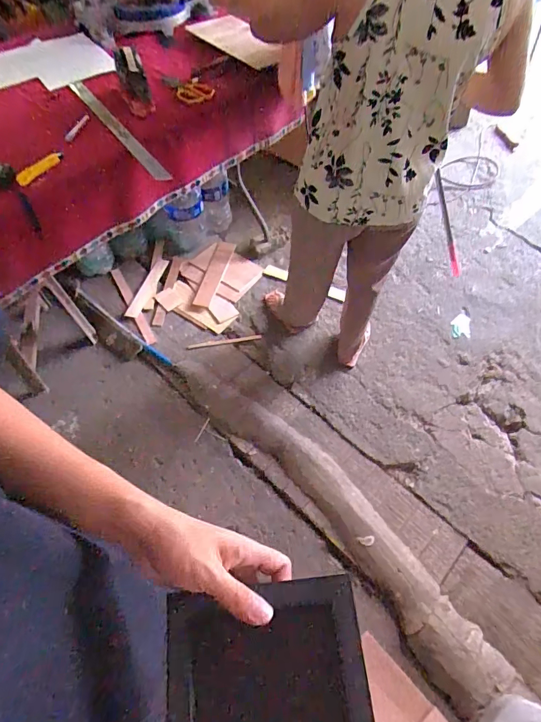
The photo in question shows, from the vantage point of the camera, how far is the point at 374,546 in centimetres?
125.9

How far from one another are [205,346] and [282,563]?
4.514 ft

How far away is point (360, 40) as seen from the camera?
79.6 centimetres

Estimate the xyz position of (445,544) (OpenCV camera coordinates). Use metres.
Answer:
(0.545, 0.570, 1.302)

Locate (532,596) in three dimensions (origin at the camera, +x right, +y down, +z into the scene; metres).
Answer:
(0.771, 0.692, 1.230)

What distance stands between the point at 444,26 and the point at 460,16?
0.03m

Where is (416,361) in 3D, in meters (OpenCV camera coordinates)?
(0.585, 0.003, 1.679)

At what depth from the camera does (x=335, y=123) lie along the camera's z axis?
0.93 meters

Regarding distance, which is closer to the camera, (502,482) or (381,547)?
(381,547)

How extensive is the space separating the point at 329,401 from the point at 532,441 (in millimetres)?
727

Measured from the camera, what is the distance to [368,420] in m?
1.52

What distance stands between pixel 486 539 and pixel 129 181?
59.60 inches

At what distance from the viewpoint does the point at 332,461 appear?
1411 millimetres

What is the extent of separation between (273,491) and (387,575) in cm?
41.4

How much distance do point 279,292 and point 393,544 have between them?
3.431 feet

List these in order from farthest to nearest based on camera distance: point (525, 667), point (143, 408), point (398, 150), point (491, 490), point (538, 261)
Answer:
1. point (538, 261)
2. point (143, 408)
3. point (491, 490)
4. point (525, 667)
5. point (398, 150)

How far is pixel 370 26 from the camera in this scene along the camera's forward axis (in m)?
0.76

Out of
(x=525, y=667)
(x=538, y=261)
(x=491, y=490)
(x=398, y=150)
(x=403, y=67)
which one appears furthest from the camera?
(x=538, y=261)

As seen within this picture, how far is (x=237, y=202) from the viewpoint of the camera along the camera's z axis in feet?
6.41

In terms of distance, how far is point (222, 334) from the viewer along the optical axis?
1745mm

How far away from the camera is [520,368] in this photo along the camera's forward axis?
1655 millimetres

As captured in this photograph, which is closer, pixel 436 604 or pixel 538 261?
pixel 436 604

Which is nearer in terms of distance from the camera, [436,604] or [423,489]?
[436,604]
